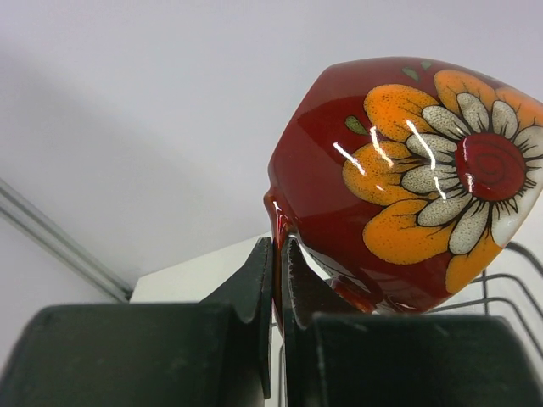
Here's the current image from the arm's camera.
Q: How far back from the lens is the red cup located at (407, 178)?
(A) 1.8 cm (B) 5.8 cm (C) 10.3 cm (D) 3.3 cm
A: C
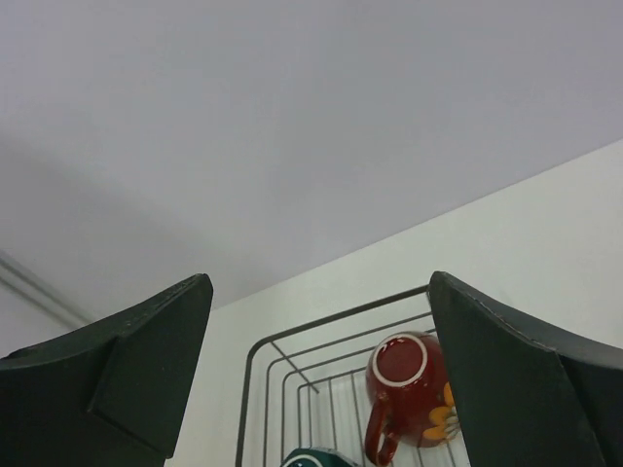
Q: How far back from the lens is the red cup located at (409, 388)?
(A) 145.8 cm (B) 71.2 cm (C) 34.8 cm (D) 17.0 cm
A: C
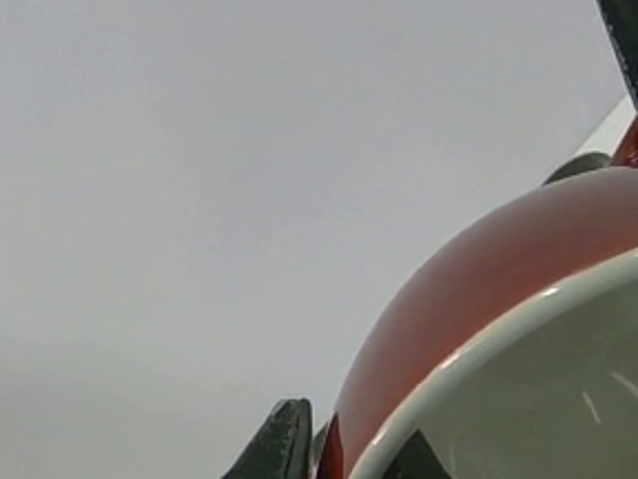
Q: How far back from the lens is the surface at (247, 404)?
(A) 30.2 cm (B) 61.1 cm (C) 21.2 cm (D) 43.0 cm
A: B
